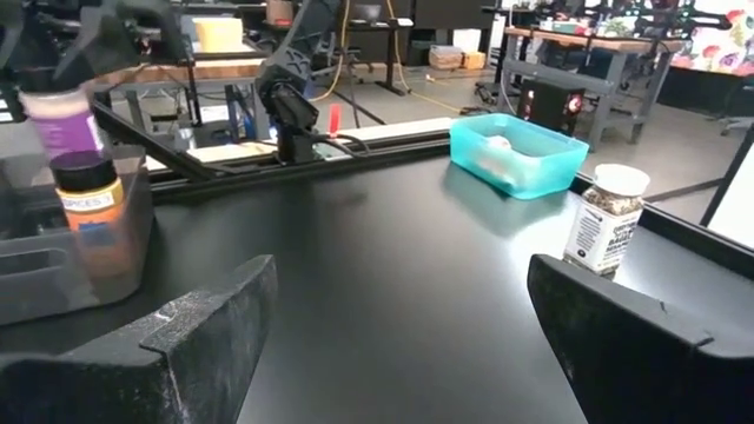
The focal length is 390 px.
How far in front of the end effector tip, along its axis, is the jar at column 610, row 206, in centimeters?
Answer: 23.7 centimeters.
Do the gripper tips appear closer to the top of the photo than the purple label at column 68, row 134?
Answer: No.
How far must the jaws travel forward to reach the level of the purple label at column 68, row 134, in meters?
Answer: 0.252 meters.
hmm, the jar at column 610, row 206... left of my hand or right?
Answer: Right.
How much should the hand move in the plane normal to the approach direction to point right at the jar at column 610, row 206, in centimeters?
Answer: Right by 20.8 centimeters, down by 6.7 centimeters.
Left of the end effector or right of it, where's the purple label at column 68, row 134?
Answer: Left.
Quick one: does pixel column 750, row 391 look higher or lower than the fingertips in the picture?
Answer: Lower.
